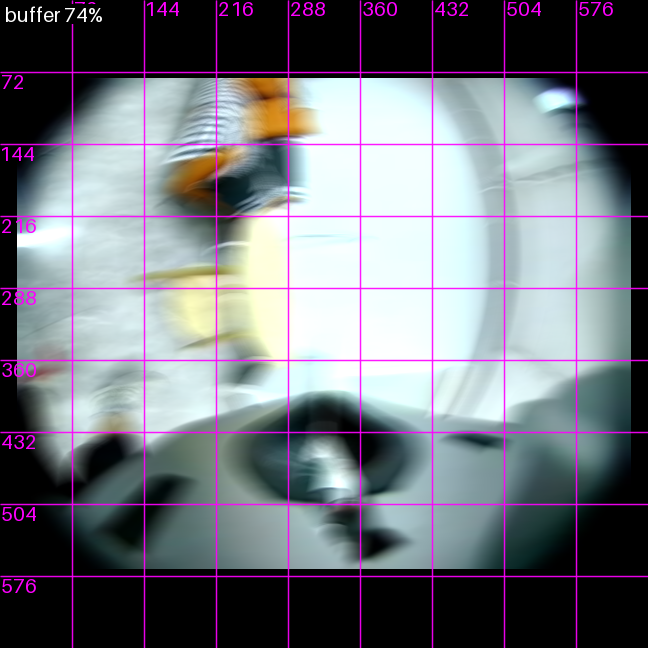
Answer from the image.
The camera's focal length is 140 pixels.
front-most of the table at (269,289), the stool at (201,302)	The table.
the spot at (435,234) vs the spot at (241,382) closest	The spot at (435,234).
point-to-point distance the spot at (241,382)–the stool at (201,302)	34.7 inches.
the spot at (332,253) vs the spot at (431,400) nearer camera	The spot at (332,253).
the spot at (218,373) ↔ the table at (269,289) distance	37.2 inches.
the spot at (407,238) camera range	36.0 inches.
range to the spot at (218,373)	35.8 inches.
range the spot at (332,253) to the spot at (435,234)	33.7 inches.
